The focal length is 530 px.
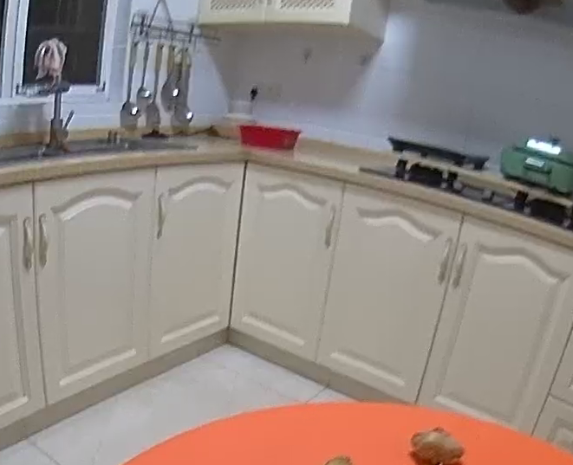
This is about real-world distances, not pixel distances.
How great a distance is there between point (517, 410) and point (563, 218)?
2.115 ft

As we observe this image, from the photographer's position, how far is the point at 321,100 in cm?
252.5

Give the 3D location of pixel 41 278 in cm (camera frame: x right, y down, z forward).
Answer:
(-71.3, 10.4, 151.3)

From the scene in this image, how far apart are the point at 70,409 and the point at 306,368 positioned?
2.936 feet

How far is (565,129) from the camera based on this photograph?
195.4cm

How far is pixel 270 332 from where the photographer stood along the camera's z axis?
2.17 m

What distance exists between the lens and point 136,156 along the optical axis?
172.3 centimetres

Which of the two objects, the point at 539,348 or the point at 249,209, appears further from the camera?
the point at 249,209

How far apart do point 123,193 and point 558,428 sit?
62.46 inches

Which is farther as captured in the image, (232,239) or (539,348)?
(232,239)

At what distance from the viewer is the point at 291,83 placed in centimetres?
259.9

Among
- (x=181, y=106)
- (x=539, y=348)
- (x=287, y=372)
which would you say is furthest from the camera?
(x=181, y=106)

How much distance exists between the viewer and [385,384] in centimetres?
191.0

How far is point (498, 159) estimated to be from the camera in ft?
6.09

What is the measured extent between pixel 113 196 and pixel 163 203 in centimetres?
21.4

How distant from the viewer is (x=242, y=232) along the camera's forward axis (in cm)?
218.6

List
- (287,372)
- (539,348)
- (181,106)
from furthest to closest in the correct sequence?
(181,106) → (287,372) → (539,348)

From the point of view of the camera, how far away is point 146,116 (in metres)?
2.39

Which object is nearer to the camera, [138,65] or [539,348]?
[539,348]

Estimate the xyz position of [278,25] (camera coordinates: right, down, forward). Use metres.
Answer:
(-0.031, -0.946, 2.382)

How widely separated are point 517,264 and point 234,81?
173.2 centimetres

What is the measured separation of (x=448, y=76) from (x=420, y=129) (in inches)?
10.34

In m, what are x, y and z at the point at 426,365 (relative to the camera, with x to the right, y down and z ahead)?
(0.481, 0.443, 1.821)
